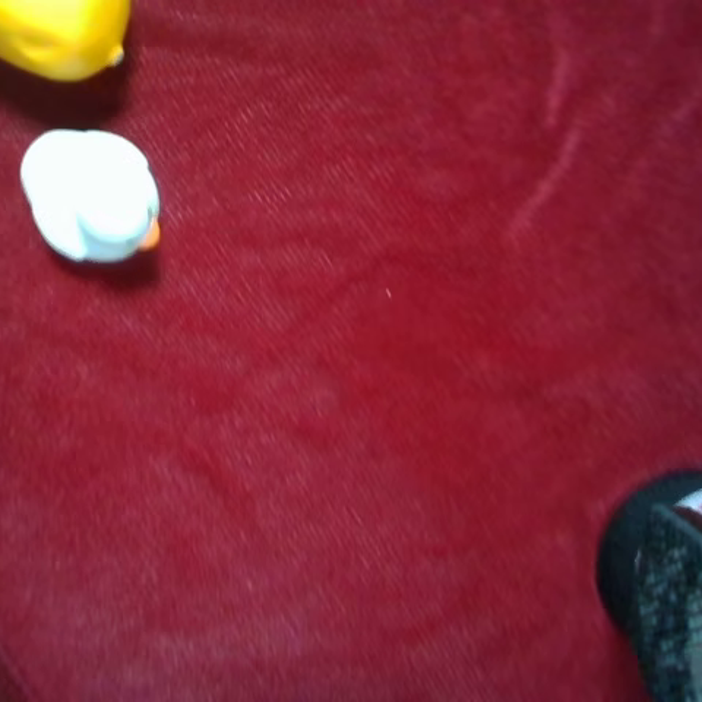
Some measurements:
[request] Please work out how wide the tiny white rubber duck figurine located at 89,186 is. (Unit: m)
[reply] I'd say 0.047 meters.
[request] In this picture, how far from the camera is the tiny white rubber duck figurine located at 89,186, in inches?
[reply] About 11.9 inches.
